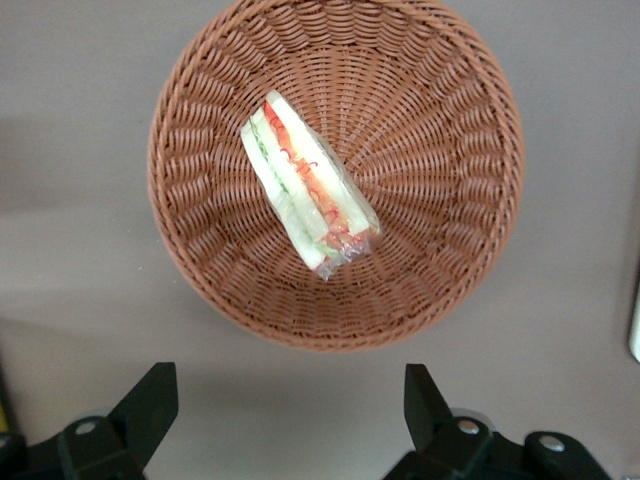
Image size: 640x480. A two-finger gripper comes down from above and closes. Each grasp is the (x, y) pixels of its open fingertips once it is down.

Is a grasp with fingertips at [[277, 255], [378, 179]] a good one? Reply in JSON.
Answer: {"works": true}

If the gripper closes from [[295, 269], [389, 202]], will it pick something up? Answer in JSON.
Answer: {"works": true}

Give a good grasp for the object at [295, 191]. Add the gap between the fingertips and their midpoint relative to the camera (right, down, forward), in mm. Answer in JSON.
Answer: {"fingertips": [[283, 244], [371, 188]], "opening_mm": 71, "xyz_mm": [2, -19, 262]}

